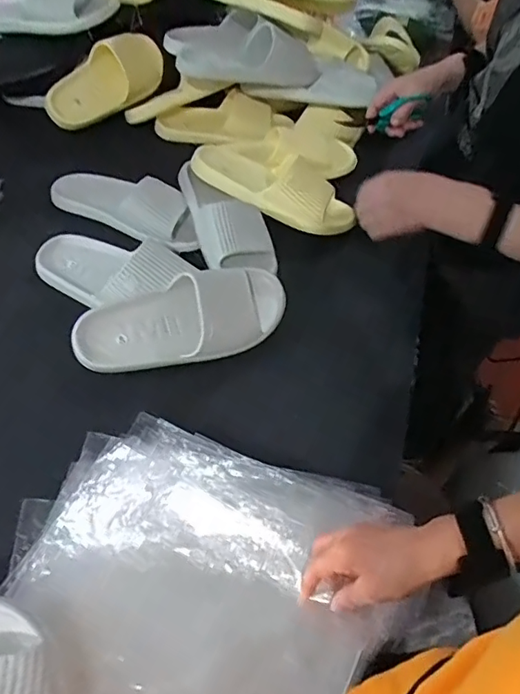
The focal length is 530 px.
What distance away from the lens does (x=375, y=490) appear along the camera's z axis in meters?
0.58

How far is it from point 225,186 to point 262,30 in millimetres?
337

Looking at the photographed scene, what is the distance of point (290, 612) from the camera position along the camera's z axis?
18.66 inches

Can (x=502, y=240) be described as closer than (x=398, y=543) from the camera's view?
No

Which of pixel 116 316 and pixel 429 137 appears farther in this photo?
pixel 429 137

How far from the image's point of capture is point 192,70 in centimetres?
91.6

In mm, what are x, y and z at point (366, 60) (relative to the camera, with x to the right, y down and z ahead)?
(213, -572, 1050)

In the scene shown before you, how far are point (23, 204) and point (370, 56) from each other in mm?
717

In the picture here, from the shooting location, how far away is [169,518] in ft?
1.64

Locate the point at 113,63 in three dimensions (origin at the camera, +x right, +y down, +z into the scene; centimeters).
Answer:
(-26.0, -50.2, 93.3)

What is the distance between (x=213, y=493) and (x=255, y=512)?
0.04m

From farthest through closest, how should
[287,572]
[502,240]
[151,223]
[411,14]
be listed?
[411,14] > [151,223] > [502,240] > [287,572]

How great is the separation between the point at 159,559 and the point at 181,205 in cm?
53.1

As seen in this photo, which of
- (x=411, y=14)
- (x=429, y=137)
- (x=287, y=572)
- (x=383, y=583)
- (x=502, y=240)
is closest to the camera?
(x=383, y=583)

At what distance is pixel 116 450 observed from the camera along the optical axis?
50.8 cm

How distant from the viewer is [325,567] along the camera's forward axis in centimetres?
45.4

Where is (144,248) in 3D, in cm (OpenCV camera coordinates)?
(-16.1, -13.8, 73.1)

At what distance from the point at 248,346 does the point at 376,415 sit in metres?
0.19

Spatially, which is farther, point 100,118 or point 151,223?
point 100,118

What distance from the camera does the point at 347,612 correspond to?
0.47 meters

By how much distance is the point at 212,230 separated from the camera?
736mm

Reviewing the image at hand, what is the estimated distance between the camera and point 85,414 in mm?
609

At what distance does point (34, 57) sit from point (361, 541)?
104.5 centimetres
